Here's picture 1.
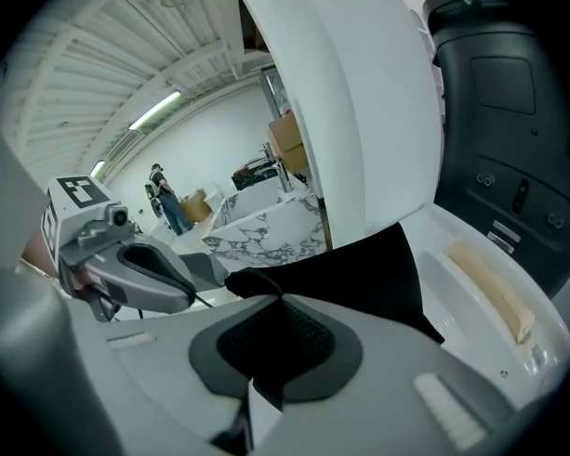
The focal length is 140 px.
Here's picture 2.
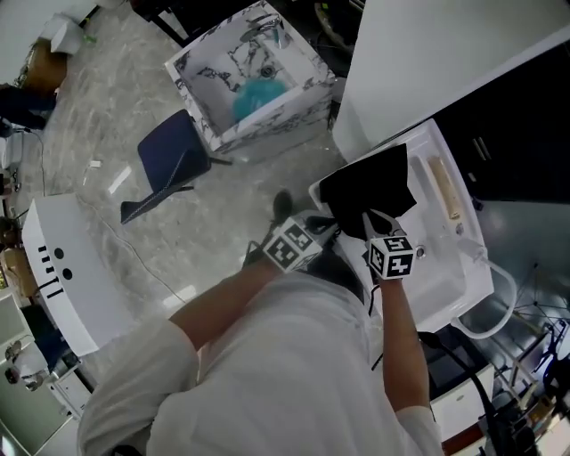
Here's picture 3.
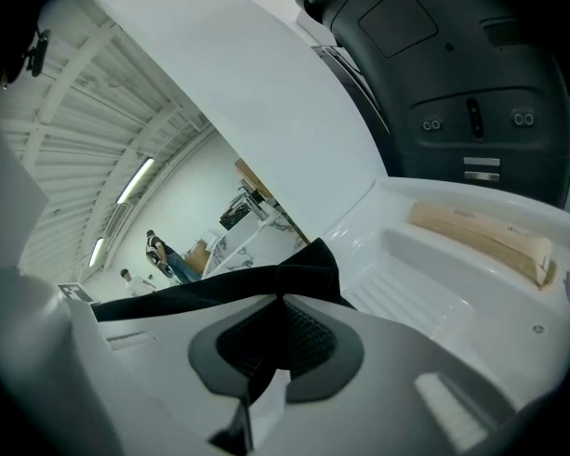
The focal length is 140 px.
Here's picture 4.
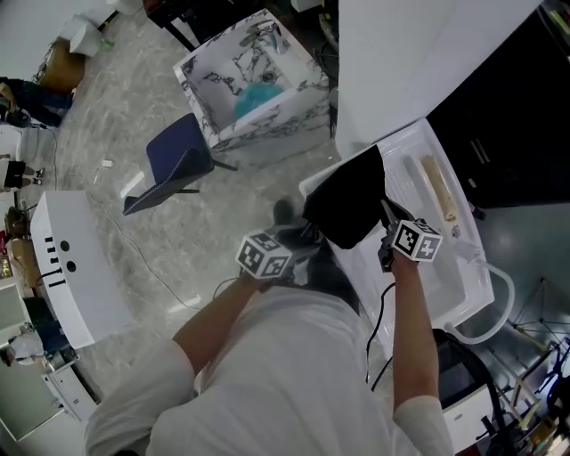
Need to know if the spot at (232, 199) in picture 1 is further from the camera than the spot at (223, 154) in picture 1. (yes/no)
no
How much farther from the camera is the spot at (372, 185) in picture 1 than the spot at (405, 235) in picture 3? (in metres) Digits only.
0.035
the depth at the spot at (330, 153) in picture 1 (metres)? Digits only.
0.281
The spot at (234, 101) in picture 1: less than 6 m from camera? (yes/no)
yes
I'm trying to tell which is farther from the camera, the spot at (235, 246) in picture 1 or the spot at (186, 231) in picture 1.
spot at (186, 231) in picture 1
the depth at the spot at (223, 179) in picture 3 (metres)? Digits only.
3.272
